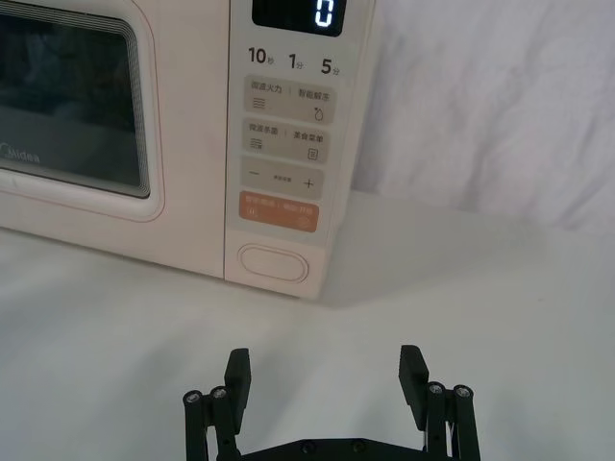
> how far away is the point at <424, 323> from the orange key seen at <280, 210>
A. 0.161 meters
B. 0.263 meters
A. 0.161 meters
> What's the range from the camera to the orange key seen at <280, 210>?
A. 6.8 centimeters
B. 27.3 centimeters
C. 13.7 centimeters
B. 27.3 centimeters
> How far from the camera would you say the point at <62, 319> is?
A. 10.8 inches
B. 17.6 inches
A. 10.8 inches
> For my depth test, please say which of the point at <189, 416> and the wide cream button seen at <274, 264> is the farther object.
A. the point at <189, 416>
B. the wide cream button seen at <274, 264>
B. the wide cream button seen at <274, 264>
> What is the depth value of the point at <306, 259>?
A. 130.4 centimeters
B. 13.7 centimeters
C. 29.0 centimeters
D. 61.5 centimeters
C. 29.0 centimeters
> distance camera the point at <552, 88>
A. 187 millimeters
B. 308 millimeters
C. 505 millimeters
C. 505 millimeters
